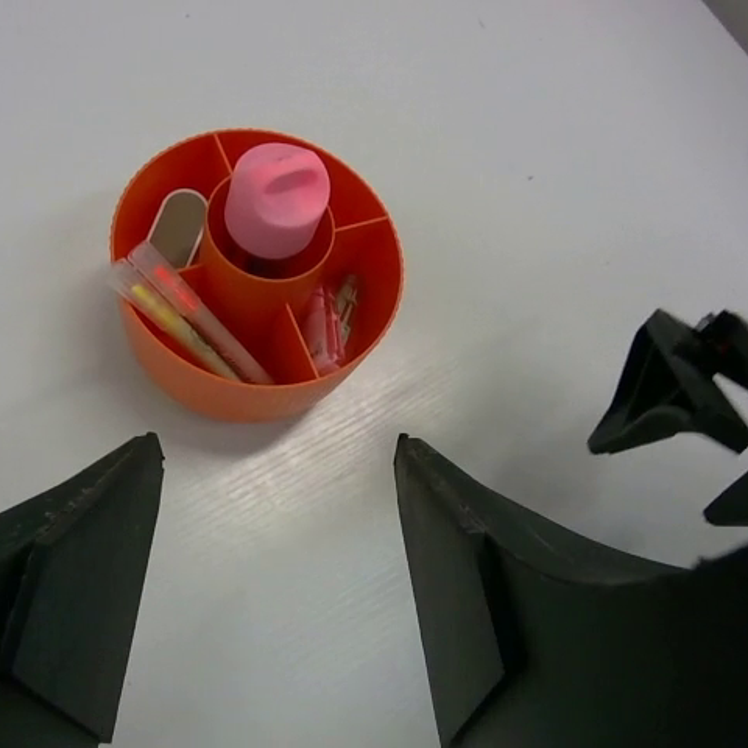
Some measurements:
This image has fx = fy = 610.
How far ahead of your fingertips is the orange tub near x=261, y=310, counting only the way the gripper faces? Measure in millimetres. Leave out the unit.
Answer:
139
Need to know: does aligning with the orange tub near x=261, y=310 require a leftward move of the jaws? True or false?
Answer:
true
